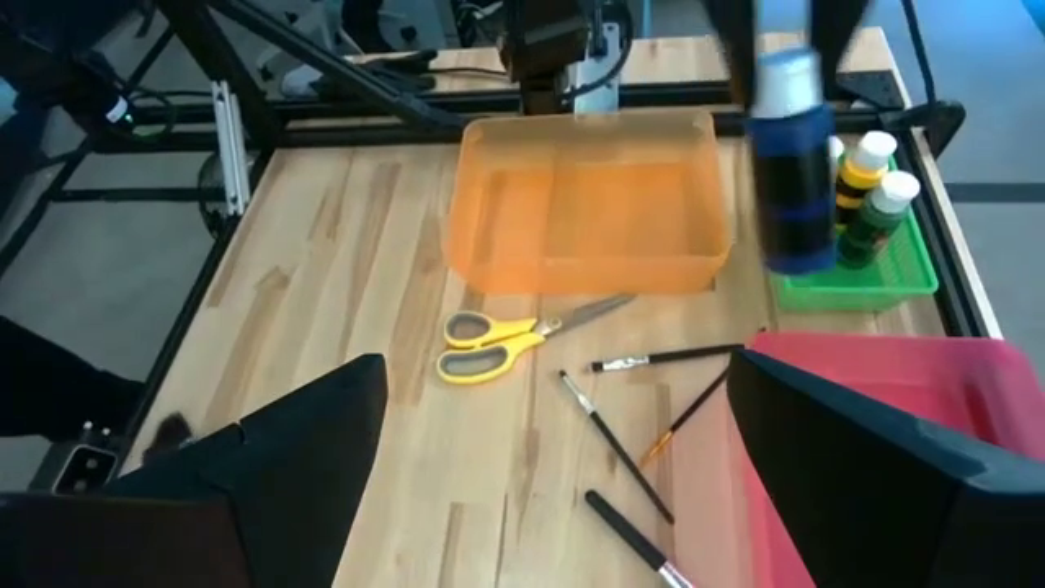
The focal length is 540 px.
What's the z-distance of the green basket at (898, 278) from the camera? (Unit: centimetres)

The camera is separated from the green basket at (898, 278) by 45.2cm.

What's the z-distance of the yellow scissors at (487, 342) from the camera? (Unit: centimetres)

The camera is separated from the yellow scissors at (487, 342) by 49.8cm.

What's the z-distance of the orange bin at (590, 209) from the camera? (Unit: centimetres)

The camera is separated from the orange bin at (590, 209) by 57.1cm.

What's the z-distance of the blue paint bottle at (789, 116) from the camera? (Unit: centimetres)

The camera is separated from the blue paint bottle at (789, 116) by 22.0cm.

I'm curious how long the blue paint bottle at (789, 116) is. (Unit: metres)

A ruler laid along the blue paint bottle at (789, 116) would read about 0.100m.

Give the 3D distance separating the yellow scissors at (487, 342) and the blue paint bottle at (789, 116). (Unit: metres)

Going straight from the yellow scissors at (487, 342) to the blue paint bottle at (789, 116) covers 0.334m.

